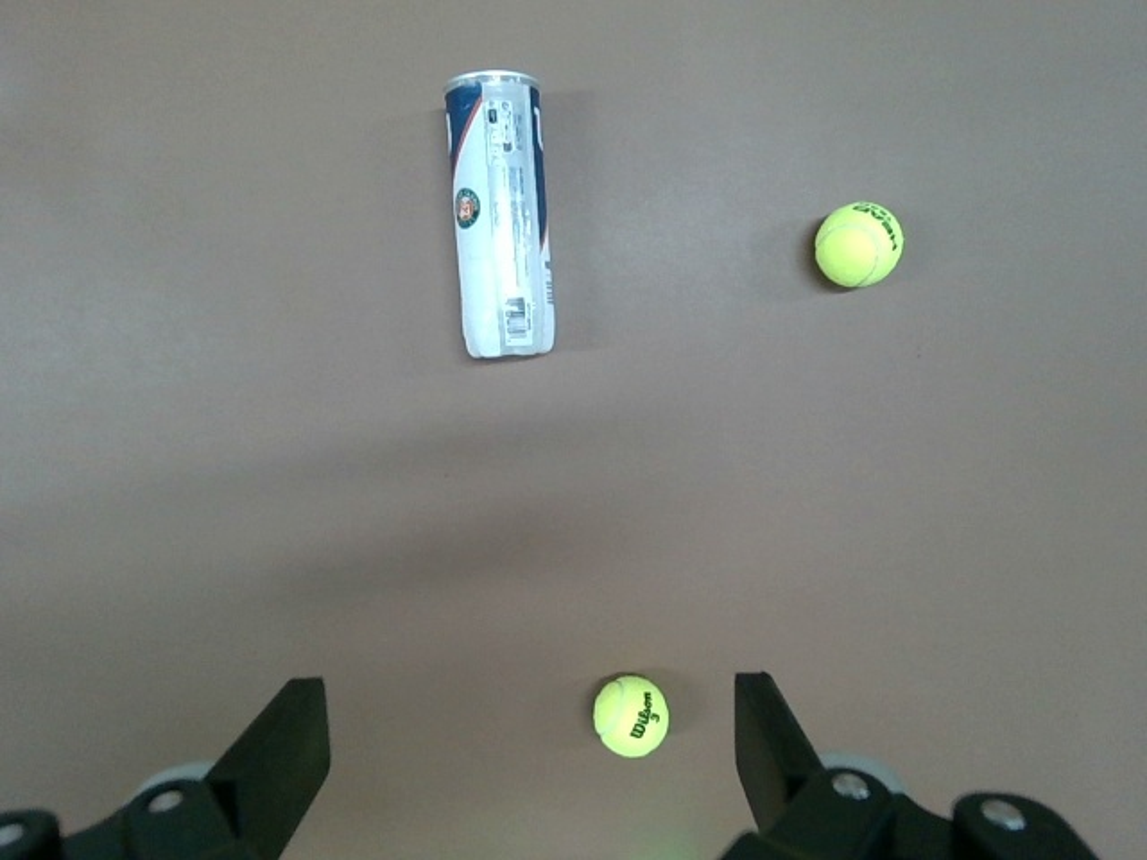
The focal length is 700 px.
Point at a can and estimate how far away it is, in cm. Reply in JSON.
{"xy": [491, 106], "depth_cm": 51.4}
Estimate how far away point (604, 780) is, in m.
0.680
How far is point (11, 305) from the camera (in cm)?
60.9
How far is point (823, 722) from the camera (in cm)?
66.8
